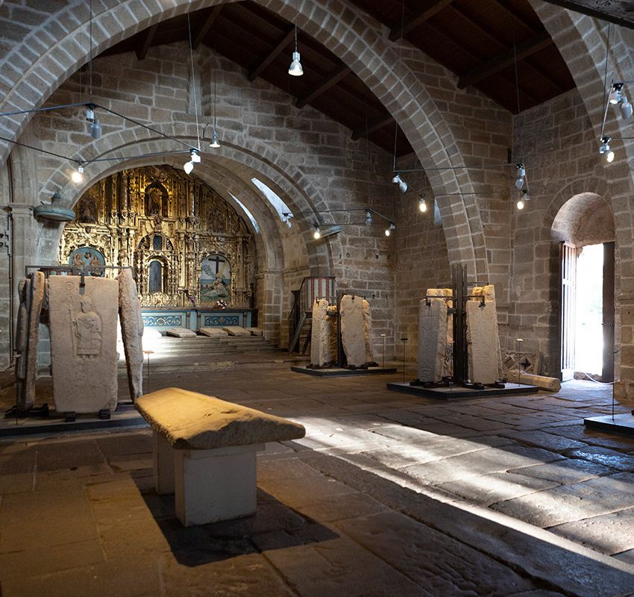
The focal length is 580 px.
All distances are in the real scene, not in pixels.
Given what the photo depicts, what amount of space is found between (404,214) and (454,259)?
309cm

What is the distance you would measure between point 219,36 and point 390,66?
3645 millimetres

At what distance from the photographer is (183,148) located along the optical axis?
11.5 m

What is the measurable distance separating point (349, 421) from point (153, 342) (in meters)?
8.84

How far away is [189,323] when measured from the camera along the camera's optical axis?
51.4 feet

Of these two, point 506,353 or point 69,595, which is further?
point 506,353

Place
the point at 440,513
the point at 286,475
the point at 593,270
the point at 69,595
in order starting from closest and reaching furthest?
the point at 69,595 < the point at 440,513 < the point at 286,475 < the point at 593,270

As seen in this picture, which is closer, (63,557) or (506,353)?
(63,557)

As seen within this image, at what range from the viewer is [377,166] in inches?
518

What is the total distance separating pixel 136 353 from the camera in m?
5.44

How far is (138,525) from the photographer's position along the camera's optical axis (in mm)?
2770

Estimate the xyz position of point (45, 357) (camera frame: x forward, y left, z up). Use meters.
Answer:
(10.06, 4.74, -1.04)

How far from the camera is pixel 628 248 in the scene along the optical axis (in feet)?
24.0

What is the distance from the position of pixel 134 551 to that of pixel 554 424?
14.3ft

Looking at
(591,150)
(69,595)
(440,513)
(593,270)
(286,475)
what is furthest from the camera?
(593,270)

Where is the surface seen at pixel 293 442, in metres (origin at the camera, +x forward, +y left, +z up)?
(4.62, 0.19, -1.16)

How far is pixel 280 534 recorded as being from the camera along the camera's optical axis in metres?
2.67

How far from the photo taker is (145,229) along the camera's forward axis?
15.6m

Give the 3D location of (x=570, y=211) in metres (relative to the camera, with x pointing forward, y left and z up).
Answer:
(9.42, -4.15, 1.42)

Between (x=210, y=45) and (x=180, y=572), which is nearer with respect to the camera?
(x=180, y=572)

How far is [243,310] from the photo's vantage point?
16.4 m

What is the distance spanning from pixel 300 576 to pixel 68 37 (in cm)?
744

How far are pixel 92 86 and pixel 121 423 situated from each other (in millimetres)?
7412
